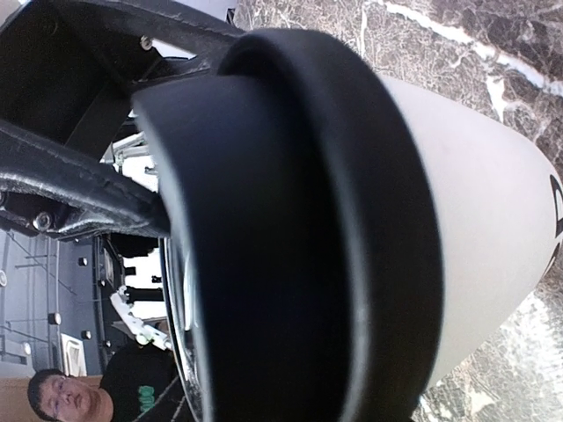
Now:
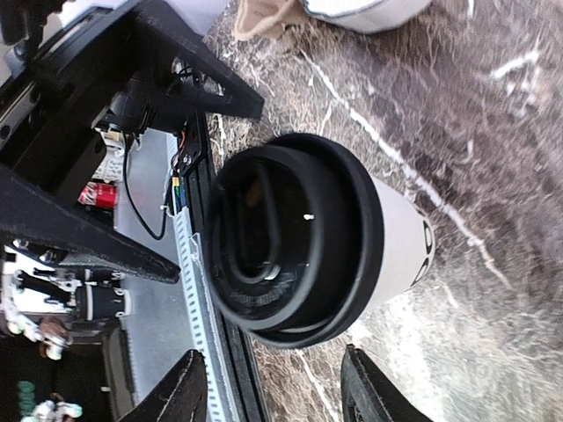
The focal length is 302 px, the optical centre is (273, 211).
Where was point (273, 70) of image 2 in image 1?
[298, 5]
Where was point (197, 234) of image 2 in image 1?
hidden
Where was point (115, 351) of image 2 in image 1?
hidden
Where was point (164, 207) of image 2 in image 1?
hidden
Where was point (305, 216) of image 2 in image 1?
moved
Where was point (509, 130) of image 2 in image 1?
out of view
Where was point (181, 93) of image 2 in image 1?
moved
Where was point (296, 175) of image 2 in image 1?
moved
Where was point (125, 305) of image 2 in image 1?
hidden
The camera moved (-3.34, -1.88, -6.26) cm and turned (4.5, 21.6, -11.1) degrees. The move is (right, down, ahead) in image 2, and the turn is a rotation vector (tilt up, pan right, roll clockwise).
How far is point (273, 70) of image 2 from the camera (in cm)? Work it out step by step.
In image 1: (298, 5)
Lens distortion: too large to triangulate
Depth ~ 31.7 cm
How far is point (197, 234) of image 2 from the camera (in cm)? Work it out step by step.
In image 1: hidden, so can't triangulate
Depth ~ 39.2 cm
